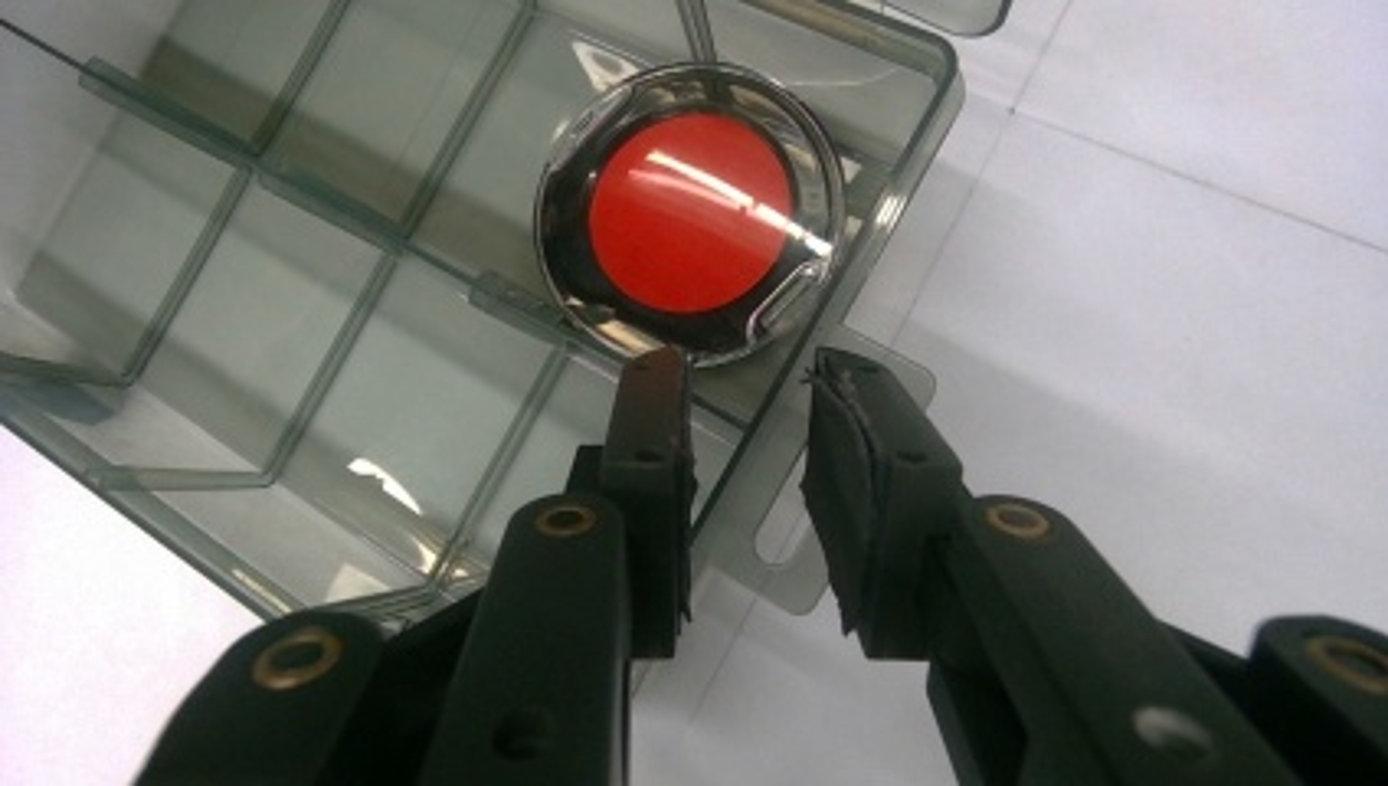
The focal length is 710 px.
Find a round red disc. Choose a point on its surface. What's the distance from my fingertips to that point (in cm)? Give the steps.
Where the fingertips would meet: pixel (749, 434), depth ≈ 11.2 cm
Round red disc: pixel (692, 194), depth ≈ 13.7 cm
Ahead = object depth - fingertip depth = 13.7 - 11.2 = 2.5 cm
Right of the fingertips ≈ -0.9 cm
Down from the fingertips ≈ -4.5 cm
Total distance = √(ahead² + right² + down²) = √(2.5² + (-0.9)² + (-4.5)²) = 5.2 cm
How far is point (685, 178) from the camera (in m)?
0.14
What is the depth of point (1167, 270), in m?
0.13
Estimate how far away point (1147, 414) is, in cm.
13.0
